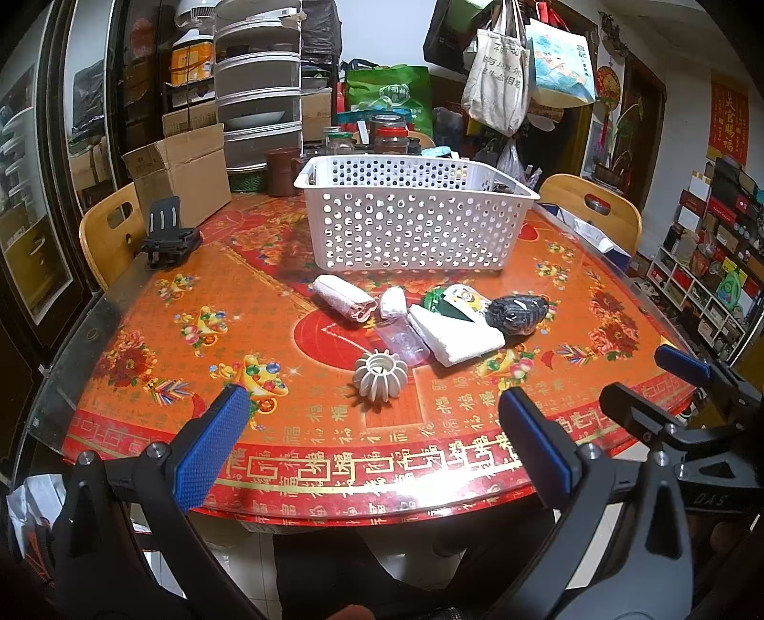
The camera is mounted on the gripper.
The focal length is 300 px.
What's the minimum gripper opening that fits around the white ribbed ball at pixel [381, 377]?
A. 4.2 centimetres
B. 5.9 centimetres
A. 4.2 centimetres
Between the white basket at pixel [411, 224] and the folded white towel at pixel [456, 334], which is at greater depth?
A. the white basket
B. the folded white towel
A. the white basket
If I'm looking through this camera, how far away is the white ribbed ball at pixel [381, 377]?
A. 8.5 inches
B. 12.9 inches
A. 8.5 inches
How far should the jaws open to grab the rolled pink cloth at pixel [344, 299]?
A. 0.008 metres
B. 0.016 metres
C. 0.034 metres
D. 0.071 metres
C. 0.034 metres
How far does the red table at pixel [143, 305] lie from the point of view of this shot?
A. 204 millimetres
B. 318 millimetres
B. 318 millimetres
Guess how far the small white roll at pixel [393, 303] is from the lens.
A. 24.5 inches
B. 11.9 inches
B. 11.9 inches
